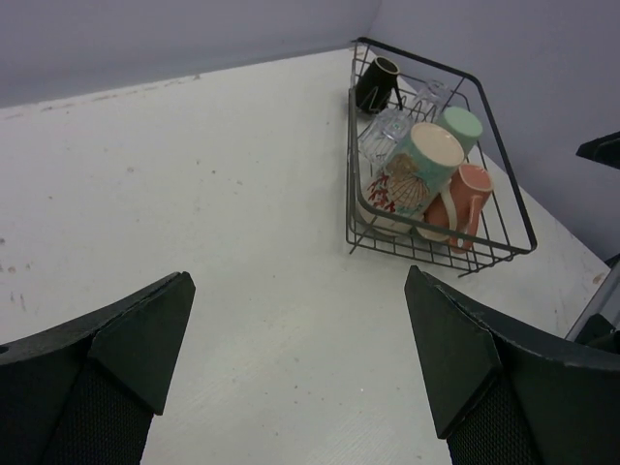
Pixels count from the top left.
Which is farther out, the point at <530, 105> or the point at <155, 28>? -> the point at <530, 105>
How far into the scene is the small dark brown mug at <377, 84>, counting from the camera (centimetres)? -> 65.1 cm
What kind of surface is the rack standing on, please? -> It is standing on a flat, white surface with small specks on it.
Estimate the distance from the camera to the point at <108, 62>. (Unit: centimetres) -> 57.5 cm
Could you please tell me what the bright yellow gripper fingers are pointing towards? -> The gripper fingers are black, not yellow.
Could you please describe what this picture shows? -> Two dark gripper fingers reach over a pale surface towards a dark wire basket holding several cups, mugs and clear glasses.
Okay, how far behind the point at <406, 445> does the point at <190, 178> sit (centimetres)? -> 11.3 cm
